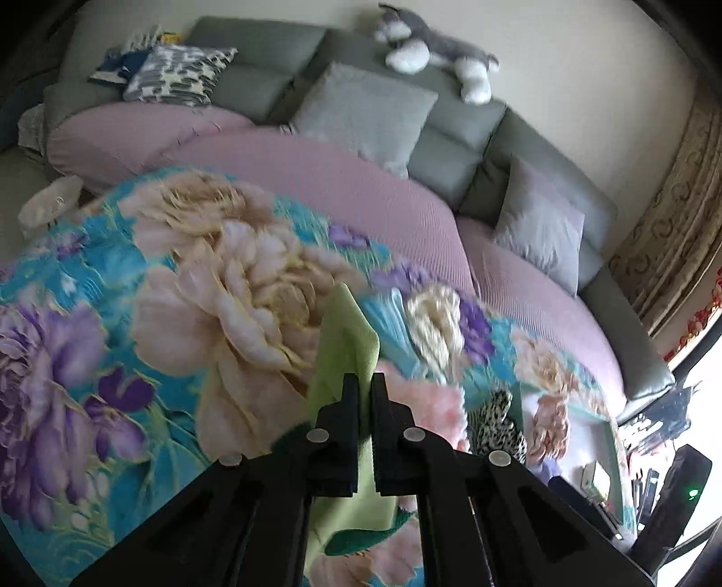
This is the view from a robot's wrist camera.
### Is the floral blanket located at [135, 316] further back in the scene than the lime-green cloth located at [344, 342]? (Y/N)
Y.

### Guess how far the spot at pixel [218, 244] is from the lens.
Approx. 27.2 centimeters.

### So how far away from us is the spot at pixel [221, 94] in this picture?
Approx. 73.1 centimeters.

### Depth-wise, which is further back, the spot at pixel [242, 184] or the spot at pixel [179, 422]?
The spot at pixel [242, 184].

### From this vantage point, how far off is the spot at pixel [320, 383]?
Approx. 15.6 centimeters.

